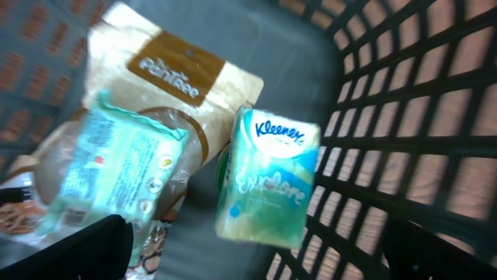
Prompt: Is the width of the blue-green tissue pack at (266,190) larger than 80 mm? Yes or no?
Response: No.

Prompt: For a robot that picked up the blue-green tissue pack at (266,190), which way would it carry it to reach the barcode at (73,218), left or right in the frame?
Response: Left.

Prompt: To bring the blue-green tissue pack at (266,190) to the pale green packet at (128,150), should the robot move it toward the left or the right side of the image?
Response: Left.

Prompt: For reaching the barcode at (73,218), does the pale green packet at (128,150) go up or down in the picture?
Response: Down.

